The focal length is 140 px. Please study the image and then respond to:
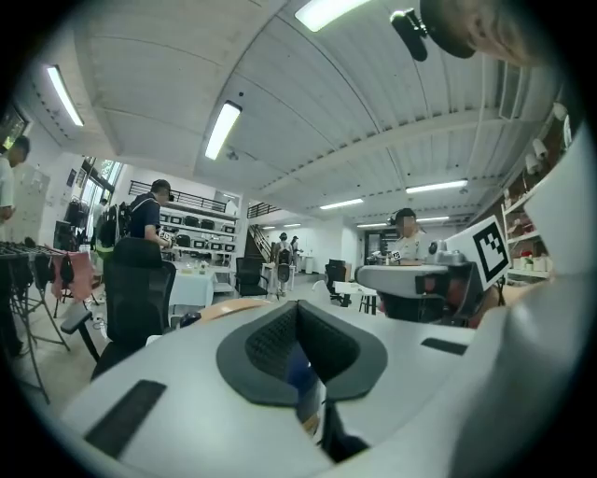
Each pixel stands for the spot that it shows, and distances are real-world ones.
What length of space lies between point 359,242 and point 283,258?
3166 millimetres

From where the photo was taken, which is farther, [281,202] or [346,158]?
[281,202]

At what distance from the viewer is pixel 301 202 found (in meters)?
4.373

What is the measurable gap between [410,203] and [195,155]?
5.449m

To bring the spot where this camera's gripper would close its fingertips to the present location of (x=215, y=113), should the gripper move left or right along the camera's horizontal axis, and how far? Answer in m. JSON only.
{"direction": "left", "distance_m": 0.985}

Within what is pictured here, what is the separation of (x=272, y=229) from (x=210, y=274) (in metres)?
3.995

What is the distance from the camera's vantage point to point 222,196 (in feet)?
24.521

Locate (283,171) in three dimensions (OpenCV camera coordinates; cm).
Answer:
(-29.4, -131.5, 279.2)

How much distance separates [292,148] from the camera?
2096 mm

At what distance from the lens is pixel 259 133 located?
1.759 m

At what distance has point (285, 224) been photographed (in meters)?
5.700

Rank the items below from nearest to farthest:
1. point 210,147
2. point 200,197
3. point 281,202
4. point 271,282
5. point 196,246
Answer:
point 210,147 < point 196,246 < point 271,282 < point 281,202 < point 200,197

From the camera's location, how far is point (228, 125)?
1230 millimetres

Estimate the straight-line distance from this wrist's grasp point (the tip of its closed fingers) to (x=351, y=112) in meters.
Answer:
2.029

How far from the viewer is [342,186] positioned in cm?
316.1

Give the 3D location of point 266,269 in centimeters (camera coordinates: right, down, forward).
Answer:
(-86.2, 99.1, 381.1)

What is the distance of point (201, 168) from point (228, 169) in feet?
2.080

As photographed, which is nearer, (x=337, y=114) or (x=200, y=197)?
(x=337, y=114)

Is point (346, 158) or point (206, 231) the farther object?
point (206, 231)

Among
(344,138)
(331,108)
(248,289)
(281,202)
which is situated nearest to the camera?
(331,108)

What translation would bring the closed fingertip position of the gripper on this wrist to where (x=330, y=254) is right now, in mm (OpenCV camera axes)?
(1136, 645, 4575)

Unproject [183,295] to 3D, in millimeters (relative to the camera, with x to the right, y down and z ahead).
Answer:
(-1616, 876, 1579)

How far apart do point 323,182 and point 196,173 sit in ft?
9.615

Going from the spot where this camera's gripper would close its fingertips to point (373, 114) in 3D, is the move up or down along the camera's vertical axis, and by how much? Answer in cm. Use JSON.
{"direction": "up", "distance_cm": 148.8}

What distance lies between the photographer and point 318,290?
47.40 inches

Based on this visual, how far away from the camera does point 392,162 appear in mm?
2047

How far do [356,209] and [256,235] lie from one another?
4.258m
